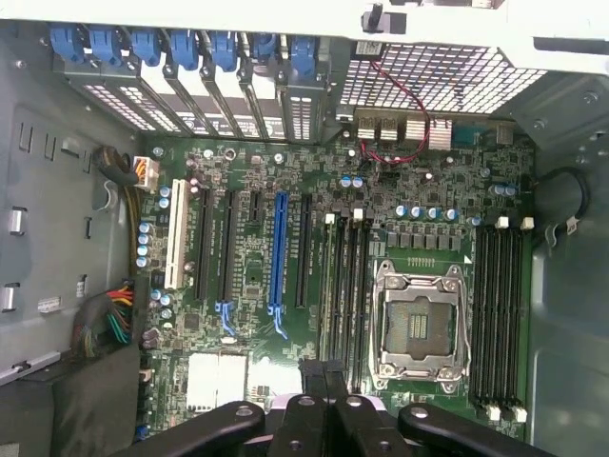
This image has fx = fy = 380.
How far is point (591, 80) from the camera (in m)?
0.19
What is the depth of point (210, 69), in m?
0.20
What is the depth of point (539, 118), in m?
0.24
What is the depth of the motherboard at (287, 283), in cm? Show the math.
True size ≈ 30.7 cm
Endpoints: (150, 281), (529, 287)
Size in the image = sqrt((529 - 150)^2 + (287 - 281)^2) = 379 px
Depth = focal length * true size / size in the image = 380 * 30.7 / 379 = 30.8 cm
